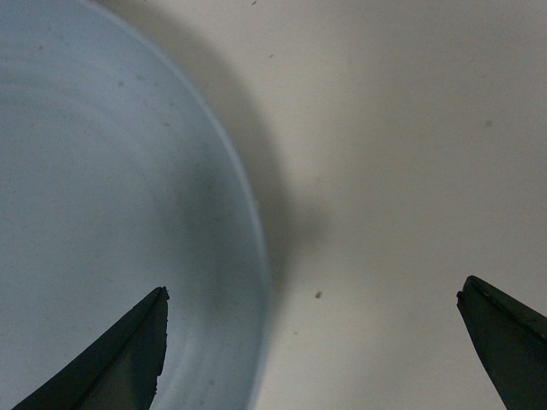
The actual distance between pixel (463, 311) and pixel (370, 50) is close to 0.111 meters.
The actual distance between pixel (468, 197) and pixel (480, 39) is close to 0.069 meters.
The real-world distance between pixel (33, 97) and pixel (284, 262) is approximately 0.122 meters.
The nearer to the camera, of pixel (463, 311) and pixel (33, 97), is pixel (463, 311).
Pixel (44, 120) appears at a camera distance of 0.143 meters.
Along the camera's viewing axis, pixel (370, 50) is 0.153 meters out.
